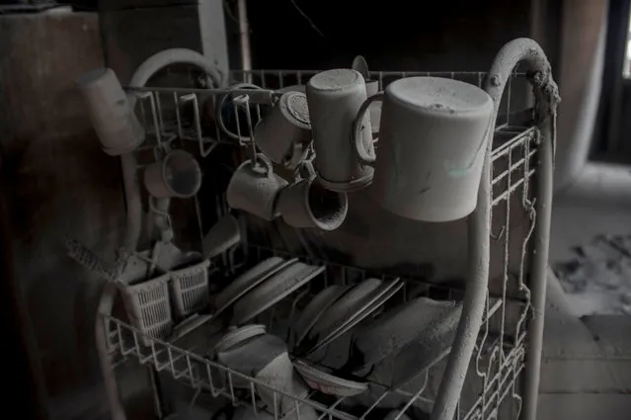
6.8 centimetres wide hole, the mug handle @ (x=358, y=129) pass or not yes
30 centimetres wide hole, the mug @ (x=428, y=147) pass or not yes
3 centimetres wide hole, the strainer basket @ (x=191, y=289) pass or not no
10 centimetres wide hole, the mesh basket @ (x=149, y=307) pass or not yes
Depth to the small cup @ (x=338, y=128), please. 92.7 centimetres
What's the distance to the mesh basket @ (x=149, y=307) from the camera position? 125.1 centimetres
